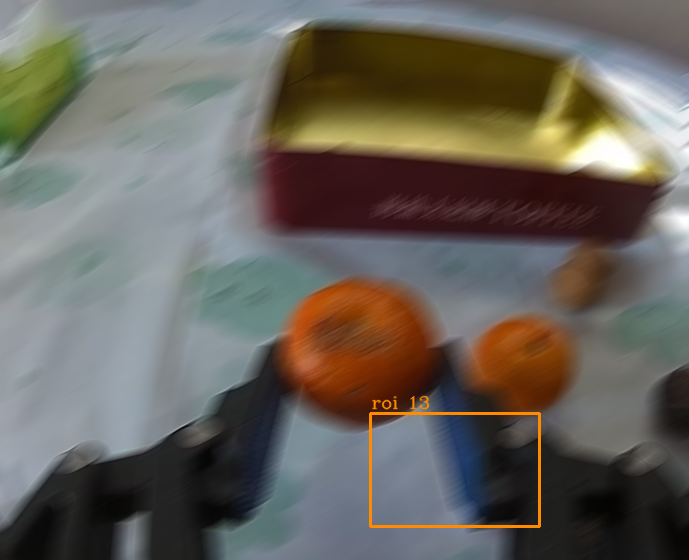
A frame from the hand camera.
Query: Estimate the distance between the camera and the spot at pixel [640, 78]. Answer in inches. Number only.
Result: 16.5
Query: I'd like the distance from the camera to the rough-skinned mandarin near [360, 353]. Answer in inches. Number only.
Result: 4.0
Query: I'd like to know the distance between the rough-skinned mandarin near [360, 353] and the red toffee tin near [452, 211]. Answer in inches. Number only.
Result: 5.0
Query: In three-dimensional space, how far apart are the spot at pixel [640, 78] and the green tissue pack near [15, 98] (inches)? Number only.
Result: 27.8
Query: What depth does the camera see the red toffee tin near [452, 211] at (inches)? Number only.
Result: 8.0
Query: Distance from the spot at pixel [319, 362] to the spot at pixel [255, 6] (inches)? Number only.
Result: 20.1
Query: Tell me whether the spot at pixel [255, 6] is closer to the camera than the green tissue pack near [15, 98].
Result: No.
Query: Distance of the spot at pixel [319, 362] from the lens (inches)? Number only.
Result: 4.0
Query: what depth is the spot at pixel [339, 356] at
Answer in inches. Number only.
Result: 4.0
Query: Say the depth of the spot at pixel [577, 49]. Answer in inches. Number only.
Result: 17.4
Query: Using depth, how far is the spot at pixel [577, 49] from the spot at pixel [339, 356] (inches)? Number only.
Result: 22.3
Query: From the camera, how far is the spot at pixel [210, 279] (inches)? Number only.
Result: 7.7
